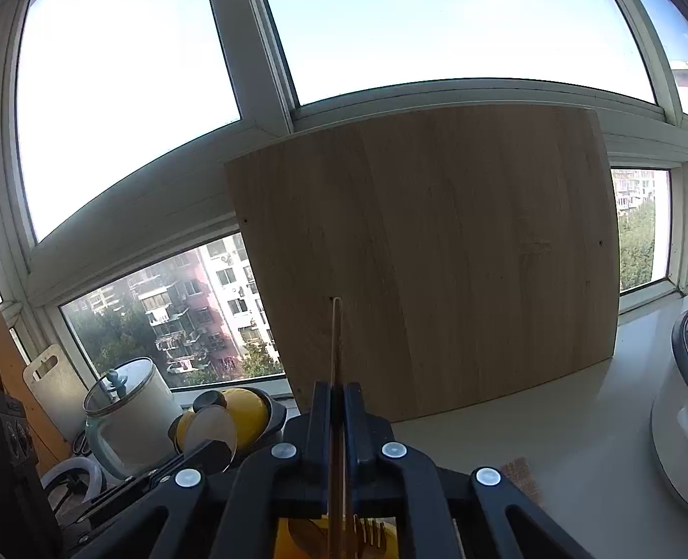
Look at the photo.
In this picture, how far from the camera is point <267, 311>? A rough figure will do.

Close to 39 centimeters.

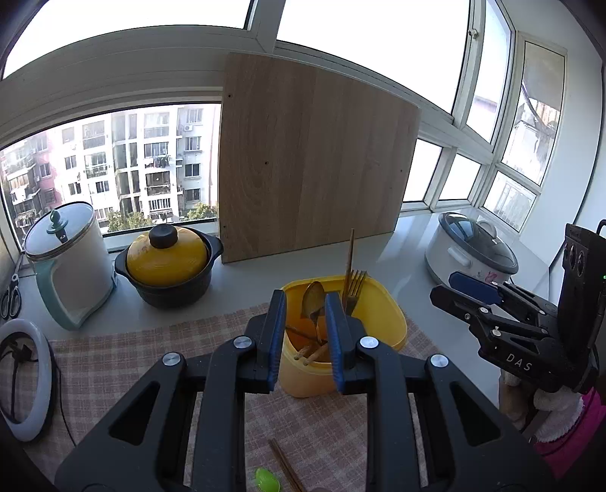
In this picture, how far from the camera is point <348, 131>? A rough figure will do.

Close to 47 centimeters.

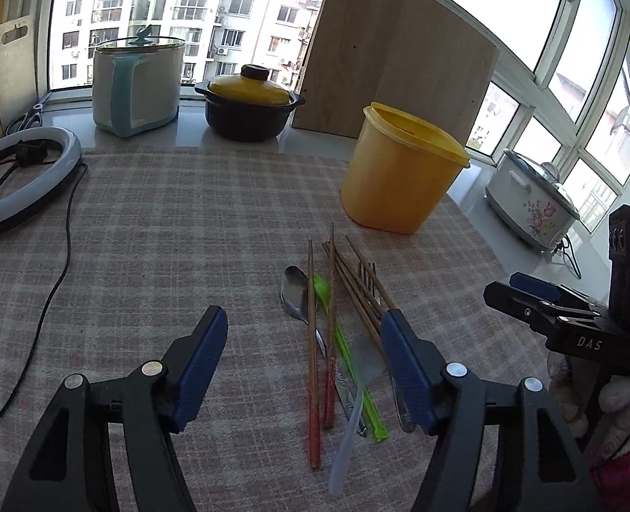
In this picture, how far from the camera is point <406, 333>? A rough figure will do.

Close to 10 centimeters.

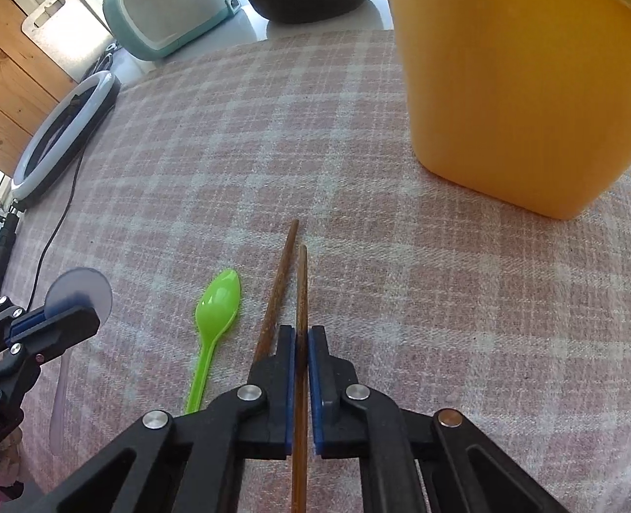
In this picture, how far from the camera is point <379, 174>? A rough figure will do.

Close to 17 centimeters.

